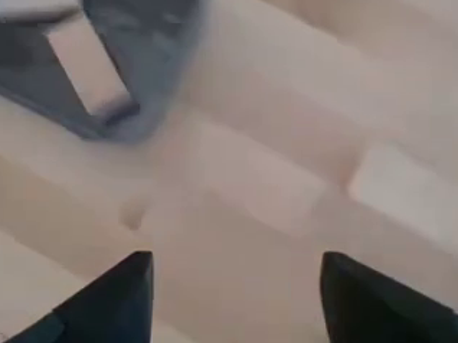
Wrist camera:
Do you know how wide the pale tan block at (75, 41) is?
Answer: 3.0 cm
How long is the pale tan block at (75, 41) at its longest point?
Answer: 6.8 cm
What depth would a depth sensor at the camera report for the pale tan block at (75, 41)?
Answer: 30.6 cm
